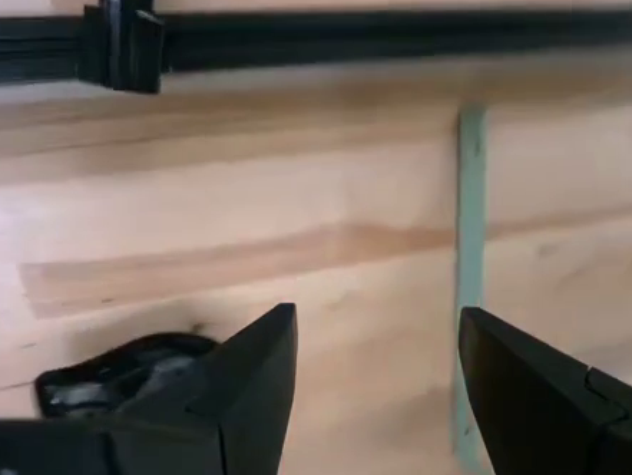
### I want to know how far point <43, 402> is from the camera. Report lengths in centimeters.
Roughly 18.7 cm

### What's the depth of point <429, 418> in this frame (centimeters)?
Roughly 27.3 cm

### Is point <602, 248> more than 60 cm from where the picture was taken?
No

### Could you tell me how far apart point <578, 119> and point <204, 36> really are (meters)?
Roughly 0.200 m

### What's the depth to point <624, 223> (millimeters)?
Roughly 276 mm

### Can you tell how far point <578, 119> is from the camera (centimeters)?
Roughly 24.8 cm

